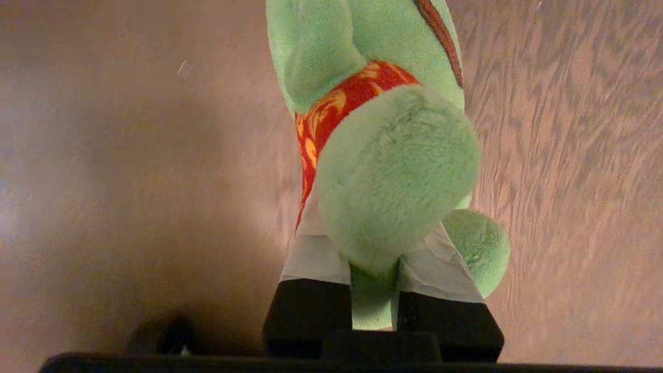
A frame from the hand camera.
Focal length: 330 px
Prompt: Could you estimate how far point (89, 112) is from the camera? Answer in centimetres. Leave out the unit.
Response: 42.8

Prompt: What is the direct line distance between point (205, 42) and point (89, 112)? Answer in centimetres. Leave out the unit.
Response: 18.7

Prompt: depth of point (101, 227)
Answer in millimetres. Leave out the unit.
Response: 509

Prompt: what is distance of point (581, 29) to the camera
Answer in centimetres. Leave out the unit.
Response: 37.5

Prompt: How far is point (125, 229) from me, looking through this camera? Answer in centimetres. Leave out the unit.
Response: 51.1

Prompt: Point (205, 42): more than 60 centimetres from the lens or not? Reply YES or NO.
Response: NO

